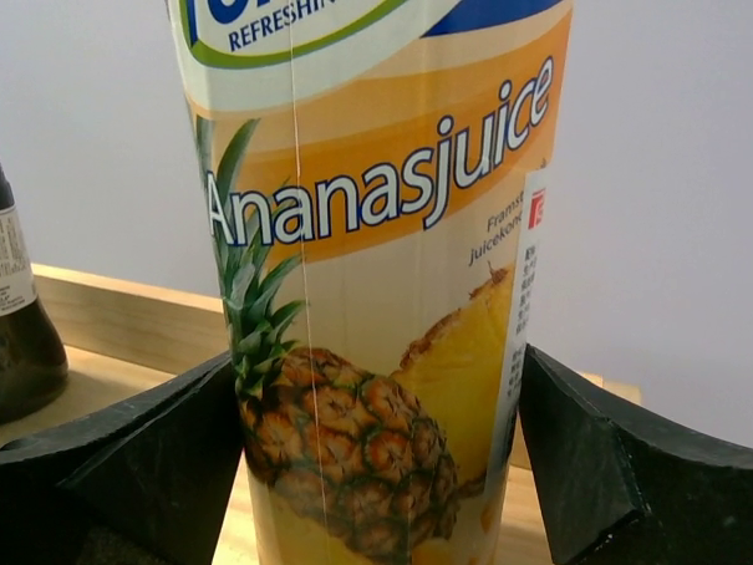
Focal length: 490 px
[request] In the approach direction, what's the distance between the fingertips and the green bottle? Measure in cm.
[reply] Approx. 5.6 cm
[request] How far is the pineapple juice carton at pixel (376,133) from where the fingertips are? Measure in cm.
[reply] Approx. 8.5 cm
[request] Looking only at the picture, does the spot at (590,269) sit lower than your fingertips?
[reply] No
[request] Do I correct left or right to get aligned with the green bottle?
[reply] Left
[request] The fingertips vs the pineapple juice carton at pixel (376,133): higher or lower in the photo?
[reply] Lower
